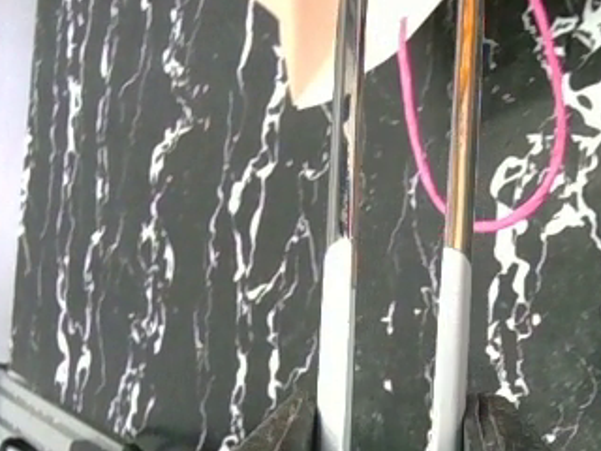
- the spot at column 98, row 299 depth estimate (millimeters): 676
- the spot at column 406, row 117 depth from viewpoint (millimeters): 420
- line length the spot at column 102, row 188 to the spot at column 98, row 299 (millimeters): 88
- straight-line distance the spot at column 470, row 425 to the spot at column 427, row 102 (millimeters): 292
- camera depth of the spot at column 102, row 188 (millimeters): 685
